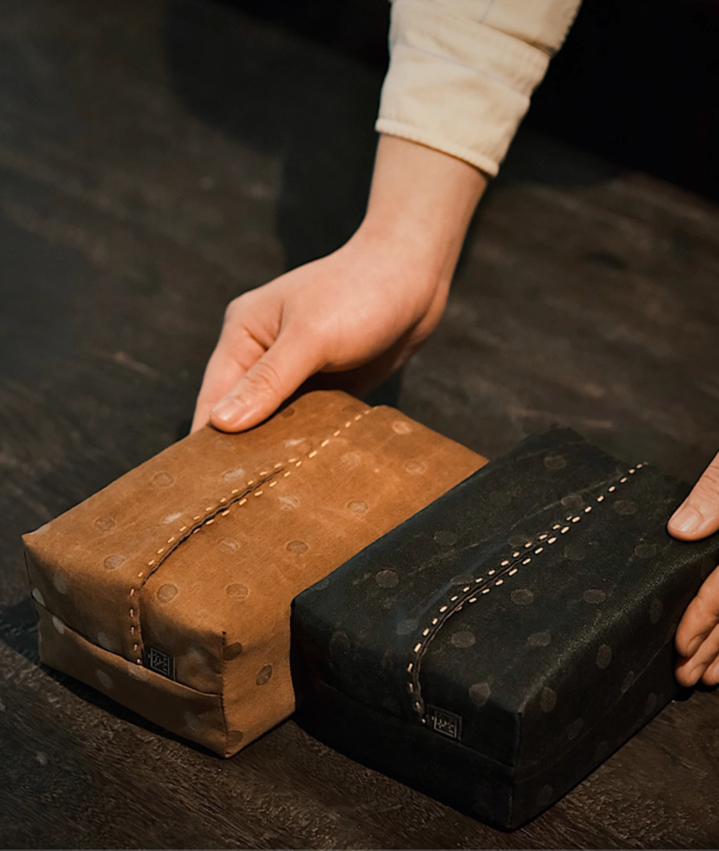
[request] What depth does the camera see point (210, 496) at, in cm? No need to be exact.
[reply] About 70 cm
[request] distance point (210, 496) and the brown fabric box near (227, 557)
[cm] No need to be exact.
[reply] About 4 cm
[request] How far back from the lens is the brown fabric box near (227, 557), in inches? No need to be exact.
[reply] About 26 in
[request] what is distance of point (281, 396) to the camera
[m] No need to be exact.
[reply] About 0.76 m
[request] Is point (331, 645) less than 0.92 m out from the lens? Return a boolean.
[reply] True
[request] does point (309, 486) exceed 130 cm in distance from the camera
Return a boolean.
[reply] False
